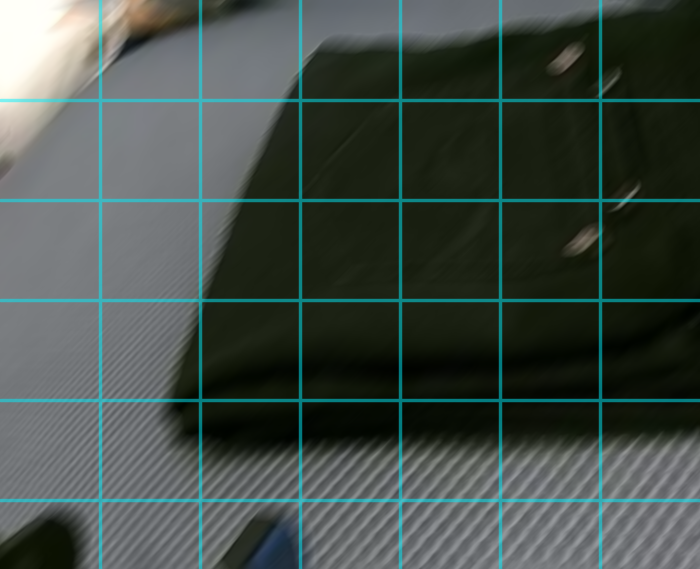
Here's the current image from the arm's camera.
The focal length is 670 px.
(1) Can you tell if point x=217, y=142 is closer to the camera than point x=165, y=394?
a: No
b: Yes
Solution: a: No
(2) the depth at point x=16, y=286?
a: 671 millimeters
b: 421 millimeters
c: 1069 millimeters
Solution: b: 421 millimeters
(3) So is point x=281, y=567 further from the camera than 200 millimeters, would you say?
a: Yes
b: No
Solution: b: No
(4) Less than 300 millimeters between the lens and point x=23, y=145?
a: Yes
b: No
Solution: b: No
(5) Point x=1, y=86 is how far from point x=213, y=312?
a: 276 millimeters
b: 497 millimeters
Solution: b: 497 millimeters
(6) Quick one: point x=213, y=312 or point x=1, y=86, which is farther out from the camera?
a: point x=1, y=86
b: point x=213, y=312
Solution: a: point x=1, y=86
